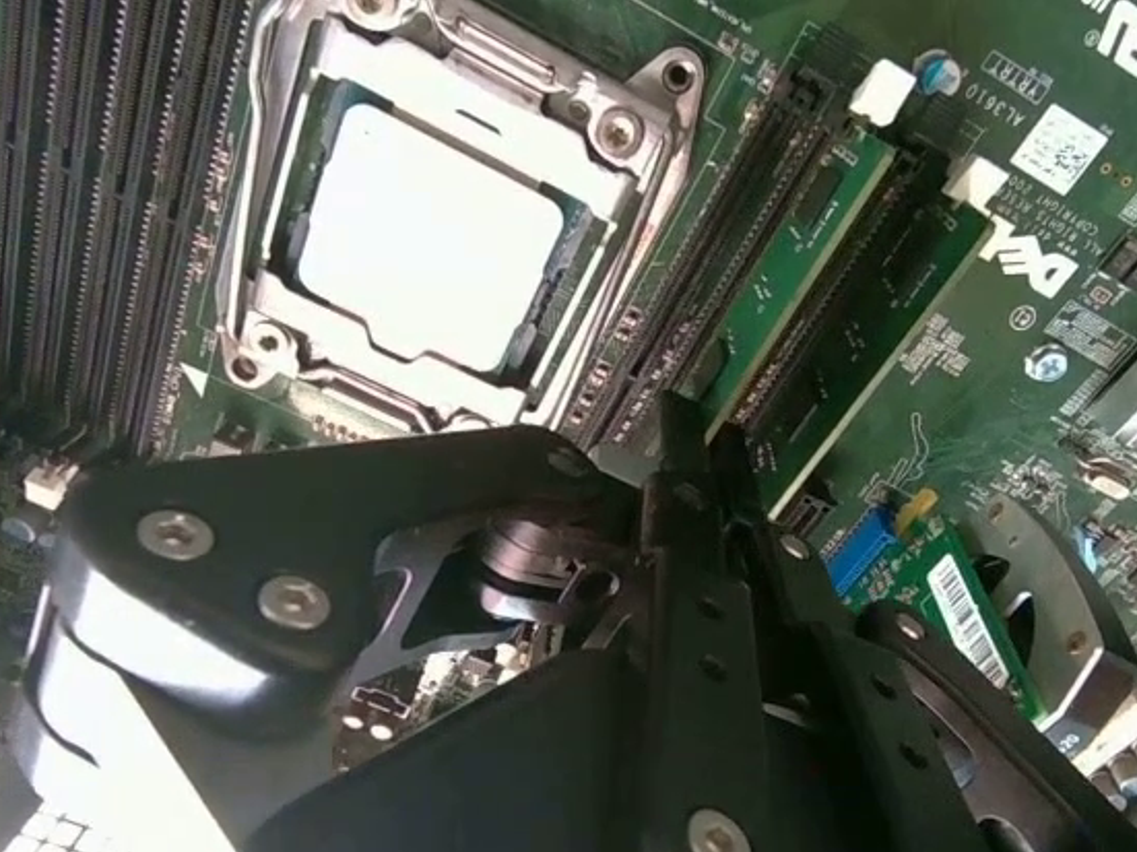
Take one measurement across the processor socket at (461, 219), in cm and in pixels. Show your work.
Real span: about 7.5 cm
Endpoints: (255, 174), (640, 259)
Span in pixels = sqrt((640 - 255)^2 + (259 - 174)^2) = 394 px
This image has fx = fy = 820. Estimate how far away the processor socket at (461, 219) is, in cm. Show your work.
Distance from the camera = focal length * real span / span in pixels = 820 * 7.5 / 394 = 15.6 cm
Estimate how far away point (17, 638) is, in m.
0.222
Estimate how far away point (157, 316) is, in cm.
17.1
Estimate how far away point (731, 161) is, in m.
0.149
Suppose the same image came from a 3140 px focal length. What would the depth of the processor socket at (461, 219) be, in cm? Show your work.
Distance from the camera = focal length * real span / span in pixels = 3140 * 7.5 / 394 = 59.8 cm
